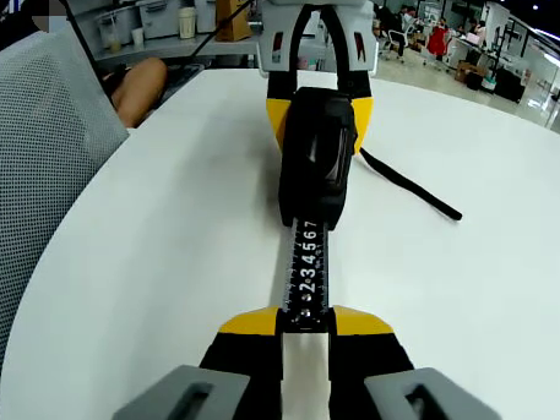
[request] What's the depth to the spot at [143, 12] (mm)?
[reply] ~916 millimeters
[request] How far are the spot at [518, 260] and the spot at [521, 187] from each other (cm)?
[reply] ~15.0 centimeters
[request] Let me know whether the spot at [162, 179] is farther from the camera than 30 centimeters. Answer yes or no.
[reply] no
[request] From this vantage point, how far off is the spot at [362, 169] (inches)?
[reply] ~9.9 inches
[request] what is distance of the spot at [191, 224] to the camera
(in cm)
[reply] ~19.9 centimeters
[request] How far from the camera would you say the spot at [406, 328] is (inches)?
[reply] ~5.5 inches
